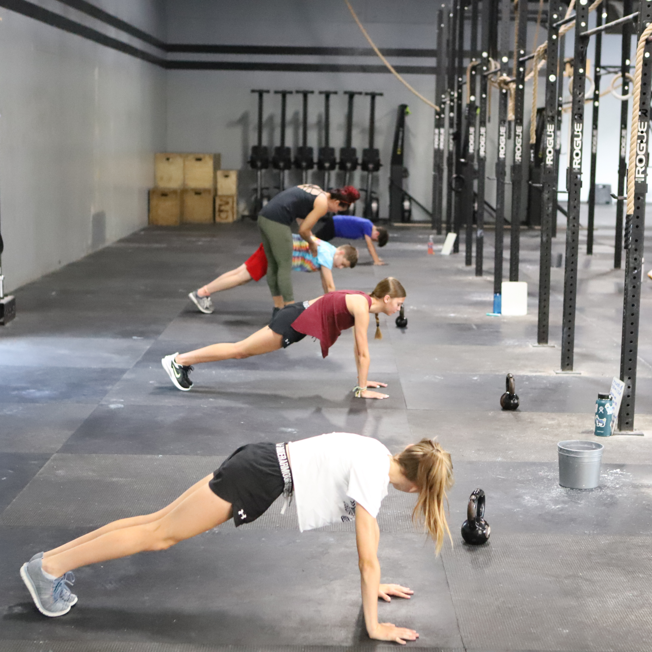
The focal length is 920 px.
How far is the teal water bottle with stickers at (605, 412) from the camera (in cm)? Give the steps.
Edge pixels: (605, 393), (602, 436)
Actual size ≈ 23.8 cm
Size in the image = √((605 − 602)² + (436 − 393)²) = 43 px
Depth = focal length × actual size / size in the image = 920 × 23.8 / 43 = 509.2 cm
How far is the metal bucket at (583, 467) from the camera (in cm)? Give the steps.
Edge pixels: (580, 440), (580, 489)
Actual size ≈ 22.8 cm
Size in the image = 489 − 440 = 49 px
Depth = focal length × actual size / size in the image = 920 × 22.8 / 49 = 428.1 cm
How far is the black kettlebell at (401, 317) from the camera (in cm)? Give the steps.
Edge pixels: (401, 305), (405, 328)
Actual size ≈ 20.5 cm
Size in the image = √((405 − 401)² + (328 − 305)²) = 23 px
Depth = focal length × actual size / size in the image = 920 × 20.5 / 23 = 820.0 cm
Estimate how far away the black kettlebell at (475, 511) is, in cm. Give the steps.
Edge pixels: (476, 488), (476, 544)
Actual size ≈ 22.2 cm
Size in the image = 544 − 488 = 56 px
Depth = focal length × actual size / size in the image = 920 × 22.2 / 56 = 364.7 cm
